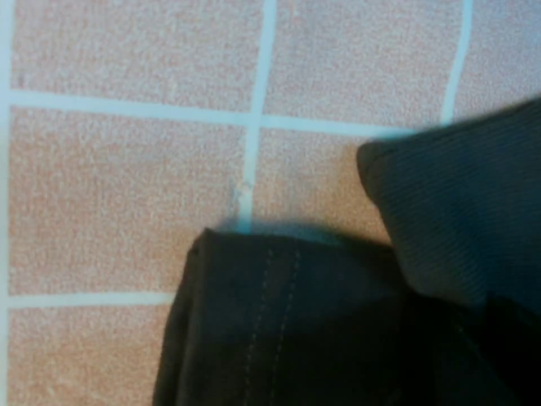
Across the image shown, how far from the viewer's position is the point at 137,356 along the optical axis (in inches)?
4.09

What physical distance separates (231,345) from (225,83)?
5.2 centimetres

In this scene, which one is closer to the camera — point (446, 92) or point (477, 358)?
point (477, 358)

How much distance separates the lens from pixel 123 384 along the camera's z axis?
0.103m

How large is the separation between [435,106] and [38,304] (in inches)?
3.71

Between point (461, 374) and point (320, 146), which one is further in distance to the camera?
point (320, 146)

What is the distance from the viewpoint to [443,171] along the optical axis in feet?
0.376

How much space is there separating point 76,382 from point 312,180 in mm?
64

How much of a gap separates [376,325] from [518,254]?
4.1cm

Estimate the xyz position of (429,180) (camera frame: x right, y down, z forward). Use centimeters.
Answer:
(3.5, -0.5, 11.2)

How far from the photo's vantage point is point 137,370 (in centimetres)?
10.4

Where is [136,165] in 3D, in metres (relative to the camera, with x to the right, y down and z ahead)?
(-0.026, -0.007, 0.099)

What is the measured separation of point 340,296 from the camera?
4.18 inches

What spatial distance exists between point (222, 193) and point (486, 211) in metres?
0.061

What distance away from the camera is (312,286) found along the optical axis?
0.343ft

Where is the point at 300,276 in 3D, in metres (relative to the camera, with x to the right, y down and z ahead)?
(0.006, 0.015, 0.104)

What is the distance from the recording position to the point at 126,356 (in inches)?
4.06

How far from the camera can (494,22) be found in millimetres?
119

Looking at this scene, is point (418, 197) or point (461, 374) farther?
point (418, 197)

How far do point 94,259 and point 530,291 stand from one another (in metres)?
0.099

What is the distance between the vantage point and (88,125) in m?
0.095
